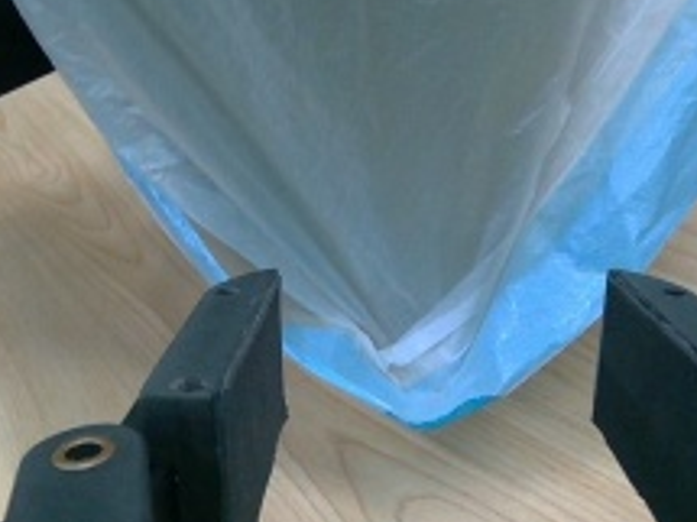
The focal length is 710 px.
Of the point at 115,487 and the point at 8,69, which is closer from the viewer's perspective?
the point at 115,487

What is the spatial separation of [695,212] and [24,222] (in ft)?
1.004

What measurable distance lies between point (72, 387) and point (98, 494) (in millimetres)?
204

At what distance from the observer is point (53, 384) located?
254mm

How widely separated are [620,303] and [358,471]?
11.6 centimetres

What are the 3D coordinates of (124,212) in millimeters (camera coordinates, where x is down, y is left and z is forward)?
(-23, 106, 340)

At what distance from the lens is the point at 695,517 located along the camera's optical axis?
7.4 cm

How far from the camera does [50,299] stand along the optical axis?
297mm

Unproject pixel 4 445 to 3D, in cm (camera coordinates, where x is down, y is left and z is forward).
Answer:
(6.1, 11.4, 23.6)

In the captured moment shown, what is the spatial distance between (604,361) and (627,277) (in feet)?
0.045

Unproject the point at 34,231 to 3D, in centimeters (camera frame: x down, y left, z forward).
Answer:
(-1.4, 15.2, 34.8)

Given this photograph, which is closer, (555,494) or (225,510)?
(225,510)

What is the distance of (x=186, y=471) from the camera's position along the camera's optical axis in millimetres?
73

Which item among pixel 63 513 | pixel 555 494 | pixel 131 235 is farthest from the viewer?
pixel 131 235

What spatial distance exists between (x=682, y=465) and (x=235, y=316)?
0.056 meters

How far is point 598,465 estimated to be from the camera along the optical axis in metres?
0.173

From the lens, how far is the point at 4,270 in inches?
12.83

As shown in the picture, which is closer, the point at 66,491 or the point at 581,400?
the point at 66,491

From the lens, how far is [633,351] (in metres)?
0.090

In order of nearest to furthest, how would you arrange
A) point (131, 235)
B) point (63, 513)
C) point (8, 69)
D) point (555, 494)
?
point (63, 513) → point (555, 494) → point (131, 235) → point (8, 69)

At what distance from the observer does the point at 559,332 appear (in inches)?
6.55

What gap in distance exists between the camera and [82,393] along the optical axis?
246mm

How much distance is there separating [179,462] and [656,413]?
2.21 inches
